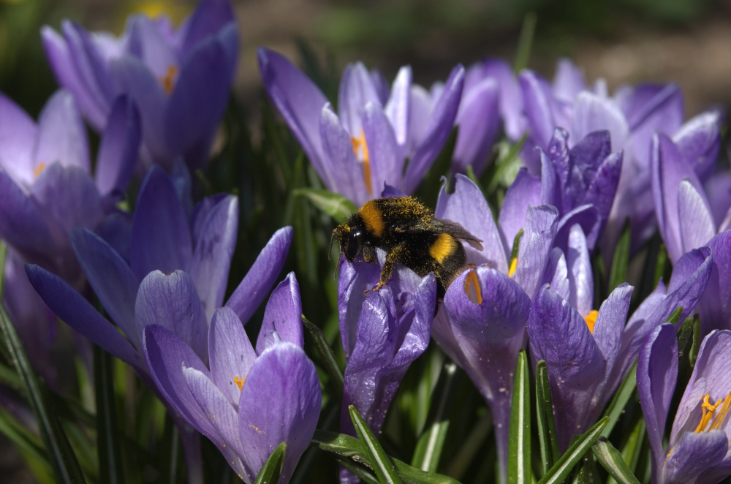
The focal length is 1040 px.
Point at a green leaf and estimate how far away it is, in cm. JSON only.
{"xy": [546, 418], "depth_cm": 17.1}
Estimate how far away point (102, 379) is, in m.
0.194
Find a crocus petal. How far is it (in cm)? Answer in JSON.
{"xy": [566, 360], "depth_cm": 16.7}
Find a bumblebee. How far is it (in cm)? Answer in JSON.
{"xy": [406, 239], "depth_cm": 17.8}
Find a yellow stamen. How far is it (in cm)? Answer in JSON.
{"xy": [365, 157], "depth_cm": 21.7}
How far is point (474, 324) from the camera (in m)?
0.167
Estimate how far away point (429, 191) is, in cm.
22.2
